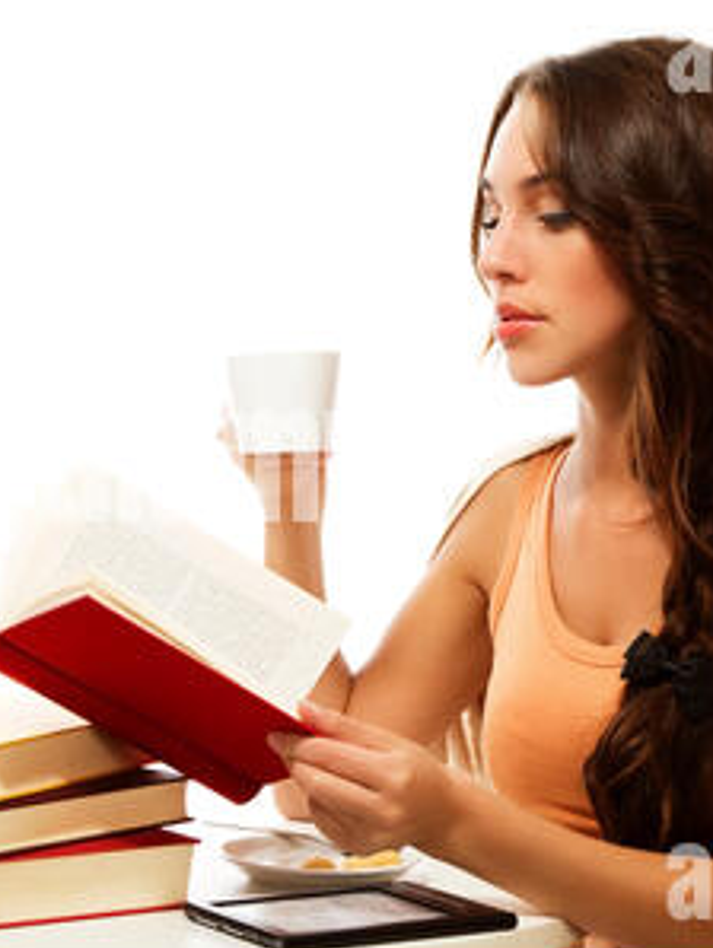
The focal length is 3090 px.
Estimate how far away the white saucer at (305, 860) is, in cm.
226.9
